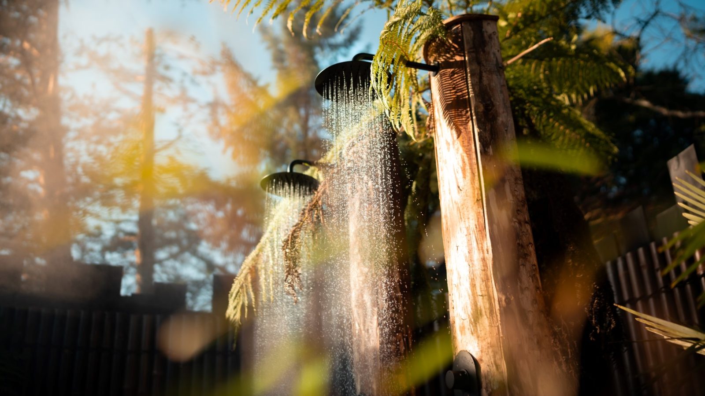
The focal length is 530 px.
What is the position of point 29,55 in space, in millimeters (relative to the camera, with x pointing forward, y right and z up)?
(10016, -6130, 2715)

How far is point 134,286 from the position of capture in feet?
40.3

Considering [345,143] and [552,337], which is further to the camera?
[345,143]

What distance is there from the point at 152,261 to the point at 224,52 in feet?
15.1

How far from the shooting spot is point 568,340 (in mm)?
1967

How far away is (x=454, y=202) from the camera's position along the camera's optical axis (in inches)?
74.1

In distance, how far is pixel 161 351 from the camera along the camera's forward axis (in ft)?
17.5

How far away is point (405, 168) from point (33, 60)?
957 cm

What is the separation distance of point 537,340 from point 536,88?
1895 mm

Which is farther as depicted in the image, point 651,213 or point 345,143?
point 651,213

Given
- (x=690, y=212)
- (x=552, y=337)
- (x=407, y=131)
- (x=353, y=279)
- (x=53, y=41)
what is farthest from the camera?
(x=53, y=41)

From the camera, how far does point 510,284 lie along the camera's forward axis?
169 centimetres

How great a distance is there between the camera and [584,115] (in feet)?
25.3

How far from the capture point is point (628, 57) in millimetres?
7129

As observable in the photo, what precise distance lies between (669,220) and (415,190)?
1.53 metres

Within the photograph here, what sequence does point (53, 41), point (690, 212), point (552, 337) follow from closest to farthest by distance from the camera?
point (552, 337)
point (690, 212)
point (53, 41)

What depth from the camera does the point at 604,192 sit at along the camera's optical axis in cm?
921

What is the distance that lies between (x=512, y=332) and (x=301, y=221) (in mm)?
1829

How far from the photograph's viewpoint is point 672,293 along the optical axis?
311cm

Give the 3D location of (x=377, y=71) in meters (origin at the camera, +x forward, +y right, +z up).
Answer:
(1.94, 0.09, 0.47)

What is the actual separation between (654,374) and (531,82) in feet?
6.08

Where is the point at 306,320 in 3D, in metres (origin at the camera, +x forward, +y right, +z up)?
(6.31, -0.55, -1.47)

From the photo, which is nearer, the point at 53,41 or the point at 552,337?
the point at 552,337
